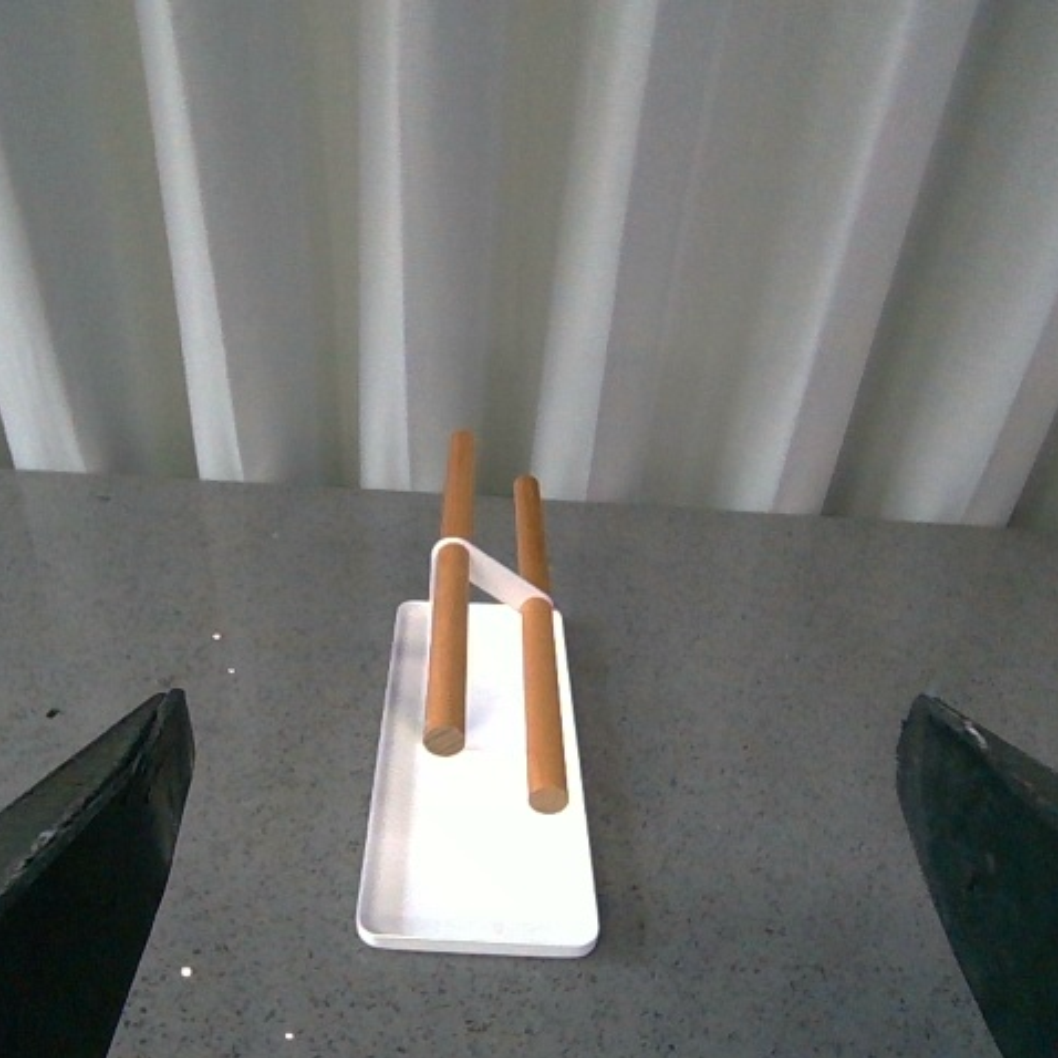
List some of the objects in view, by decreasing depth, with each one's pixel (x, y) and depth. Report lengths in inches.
1. white rectangular tray: [457, 859], 16.1 in
2. white strap: [488, 574], 15.8 in
3. brown wooden rod: [445, 698], 12.2 in
4. brown wooden rod: [547, 784], 11.9 in

